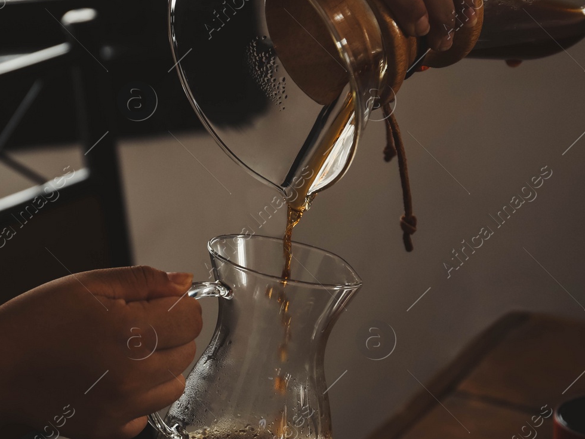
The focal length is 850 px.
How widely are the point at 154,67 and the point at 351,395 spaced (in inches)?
31.1

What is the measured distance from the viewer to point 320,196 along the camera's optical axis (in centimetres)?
137

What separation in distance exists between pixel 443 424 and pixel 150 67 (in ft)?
1.78

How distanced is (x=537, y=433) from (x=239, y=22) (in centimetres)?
62

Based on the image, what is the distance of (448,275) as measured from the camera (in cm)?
190

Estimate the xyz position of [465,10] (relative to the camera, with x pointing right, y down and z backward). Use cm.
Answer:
(11, -13, -54)

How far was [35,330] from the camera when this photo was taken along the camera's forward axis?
0.52 meters

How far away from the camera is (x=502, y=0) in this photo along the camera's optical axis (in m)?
0.58

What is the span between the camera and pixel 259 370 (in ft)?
1.69

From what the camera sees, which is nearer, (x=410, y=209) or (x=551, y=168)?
(x=410, y=209)

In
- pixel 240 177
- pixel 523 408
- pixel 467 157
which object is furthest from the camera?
pixel 467 157

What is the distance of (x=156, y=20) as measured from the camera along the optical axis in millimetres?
1025

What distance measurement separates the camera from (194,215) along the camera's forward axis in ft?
3.71

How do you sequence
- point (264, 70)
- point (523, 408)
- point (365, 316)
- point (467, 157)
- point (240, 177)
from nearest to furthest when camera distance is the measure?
point (264, 70)
point (523, 408)
point (240, 177)
point (365, 316)
point (467, 157)

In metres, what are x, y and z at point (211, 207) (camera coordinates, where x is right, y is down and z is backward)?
(-0.11, -0.02, -1.16)

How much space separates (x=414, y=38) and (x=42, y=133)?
0.53 metres

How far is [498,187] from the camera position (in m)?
1.97

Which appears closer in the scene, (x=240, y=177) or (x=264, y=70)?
(x=264, y=70)

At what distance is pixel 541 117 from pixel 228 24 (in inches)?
59.3

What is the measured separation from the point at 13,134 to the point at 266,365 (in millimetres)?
510

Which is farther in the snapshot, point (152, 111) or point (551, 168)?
point (551, 168)

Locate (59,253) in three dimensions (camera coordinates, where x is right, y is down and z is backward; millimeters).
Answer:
(-228, 33, -824)

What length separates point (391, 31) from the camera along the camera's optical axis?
507 mm
